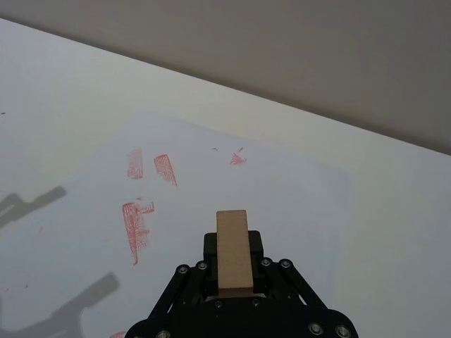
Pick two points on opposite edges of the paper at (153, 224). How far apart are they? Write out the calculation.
Physical size ≈ 24.1 cm
Opposite edges: (8, 224), (345, 224)
Apparent size = 345 − 8 = 337 px
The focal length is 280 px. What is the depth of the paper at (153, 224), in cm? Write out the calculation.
Depth = focal length × physical size ÷ apparent size = 280 × 24.1 ÷ 337 = 20.0 cm
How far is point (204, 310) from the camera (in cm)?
10.8
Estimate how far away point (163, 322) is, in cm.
10.2
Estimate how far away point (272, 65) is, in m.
0.28
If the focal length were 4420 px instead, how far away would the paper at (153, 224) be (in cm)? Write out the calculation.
Depth = focal length × physical size ÷ apparent size = 4420 × 24.1 ÷ 337 = 316.1 cm
